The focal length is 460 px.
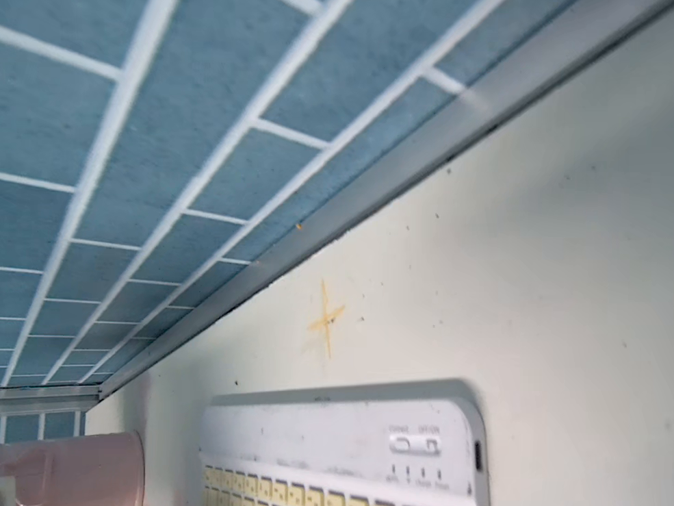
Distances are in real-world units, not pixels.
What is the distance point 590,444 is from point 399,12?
5.28 inches

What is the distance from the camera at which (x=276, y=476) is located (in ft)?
0.793

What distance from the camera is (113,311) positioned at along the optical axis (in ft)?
1.399

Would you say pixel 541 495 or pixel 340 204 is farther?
pixel 340 204

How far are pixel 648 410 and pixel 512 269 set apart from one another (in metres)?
0.056

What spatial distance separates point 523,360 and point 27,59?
0.591 ft

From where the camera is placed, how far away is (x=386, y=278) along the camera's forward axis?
19.6 centimetres

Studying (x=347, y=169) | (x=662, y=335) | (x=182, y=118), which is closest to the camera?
(x=662, y=335)

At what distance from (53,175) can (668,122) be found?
247 mm

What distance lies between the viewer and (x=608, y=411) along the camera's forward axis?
0.106 metres

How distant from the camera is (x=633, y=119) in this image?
4.49 inches

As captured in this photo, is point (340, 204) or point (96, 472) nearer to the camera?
point (340, 204)

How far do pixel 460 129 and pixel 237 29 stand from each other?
0.083 meters

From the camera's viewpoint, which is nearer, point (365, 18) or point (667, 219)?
point (667, 219)

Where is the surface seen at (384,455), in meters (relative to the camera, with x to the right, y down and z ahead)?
(0.019, 0.073, 0.173)

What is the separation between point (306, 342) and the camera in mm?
244

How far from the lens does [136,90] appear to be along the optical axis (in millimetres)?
188

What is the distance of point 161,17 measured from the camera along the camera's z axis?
0.158 m

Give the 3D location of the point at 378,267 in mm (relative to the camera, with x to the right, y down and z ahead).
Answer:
(20, 6, 201)

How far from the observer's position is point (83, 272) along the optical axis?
35.0 centimetres

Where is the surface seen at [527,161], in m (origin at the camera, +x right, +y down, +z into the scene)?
(0.062, -0.028, 0.142)

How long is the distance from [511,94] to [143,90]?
13.2cm

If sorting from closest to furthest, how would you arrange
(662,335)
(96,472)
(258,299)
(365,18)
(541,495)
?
(662,335) → (541,495) → (365,18) → (258,299) → (96,472)
